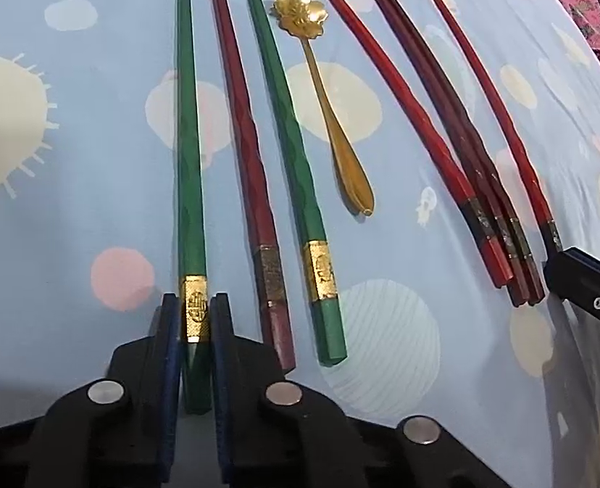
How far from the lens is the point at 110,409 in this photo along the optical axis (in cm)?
6.6

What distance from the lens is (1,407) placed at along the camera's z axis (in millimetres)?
94

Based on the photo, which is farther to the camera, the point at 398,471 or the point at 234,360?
the point at 234,360

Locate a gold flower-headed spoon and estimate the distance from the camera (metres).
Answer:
(329, 103), 0.182 metres

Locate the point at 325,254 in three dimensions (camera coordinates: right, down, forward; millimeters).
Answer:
(8, 3, 149)

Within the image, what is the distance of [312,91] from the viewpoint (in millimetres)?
182

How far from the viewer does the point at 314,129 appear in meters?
0.173

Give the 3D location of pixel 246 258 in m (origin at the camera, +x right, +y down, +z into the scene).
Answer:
(-0.017, 0.005, 0.140)

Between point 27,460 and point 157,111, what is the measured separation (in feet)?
0.411

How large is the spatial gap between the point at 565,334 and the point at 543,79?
0.639 feet

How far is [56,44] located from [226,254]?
0.353ft

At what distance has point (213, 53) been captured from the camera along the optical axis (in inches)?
6.70

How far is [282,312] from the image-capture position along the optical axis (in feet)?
0.446

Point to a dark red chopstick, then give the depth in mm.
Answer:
(237, 125), 159 mm

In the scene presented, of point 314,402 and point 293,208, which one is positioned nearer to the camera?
point 314,402

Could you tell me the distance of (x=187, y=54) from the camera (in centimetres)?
16.4

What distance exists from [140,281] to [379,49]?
16.1 centimetres

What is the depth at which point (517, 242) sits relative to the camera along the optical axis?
188mm
